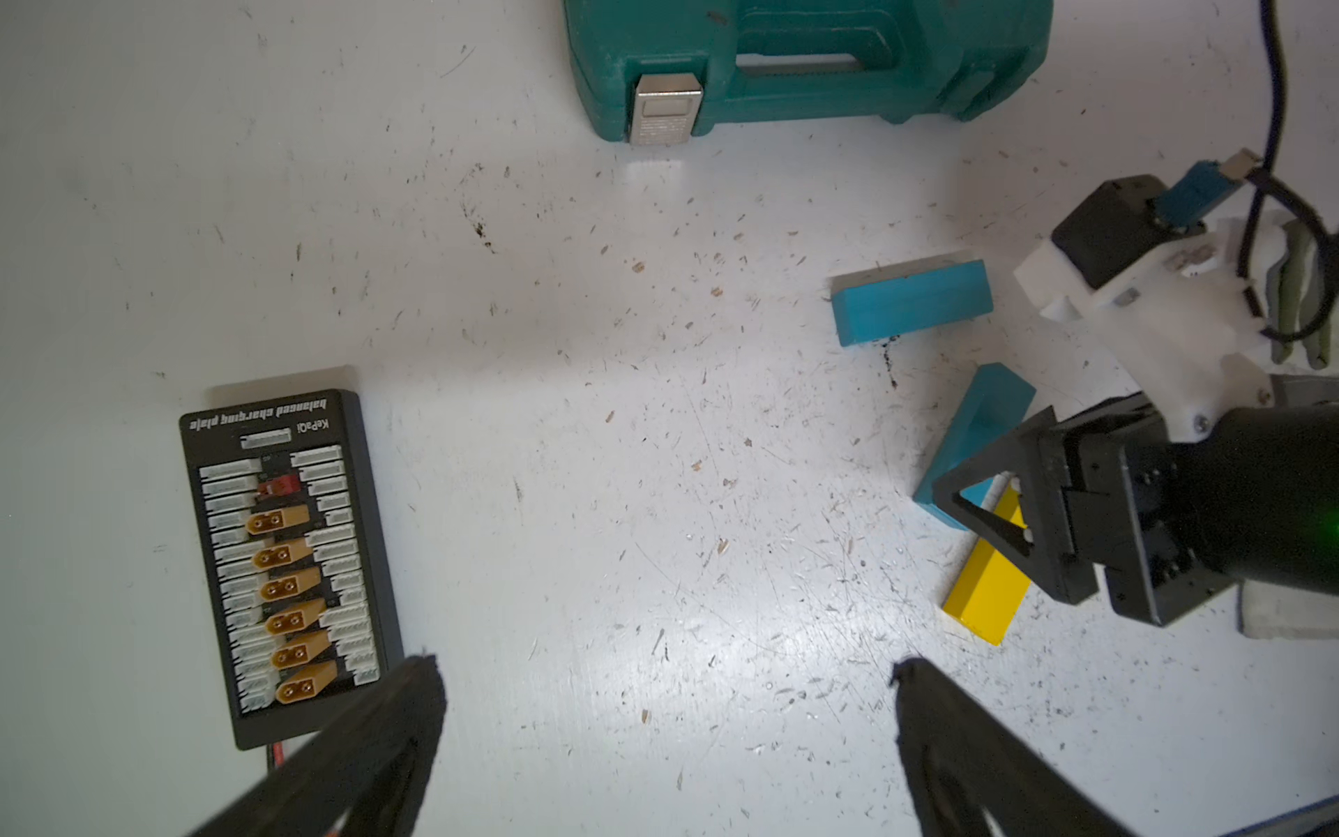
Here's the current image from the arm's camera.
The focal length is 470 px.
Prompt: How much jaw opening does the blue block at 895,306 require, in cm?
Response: ~2.9 cm.

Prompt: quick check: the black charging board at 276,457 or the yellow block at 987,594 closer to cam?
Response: The black charging board.

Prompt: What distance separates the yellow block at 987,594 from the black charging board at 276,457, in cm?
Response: ~37.7 cm.

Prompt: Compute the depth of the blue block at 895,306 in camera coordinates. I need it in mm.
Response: ~264 mm.

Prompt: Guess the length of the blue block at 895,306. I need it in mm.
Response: ~93 mm.

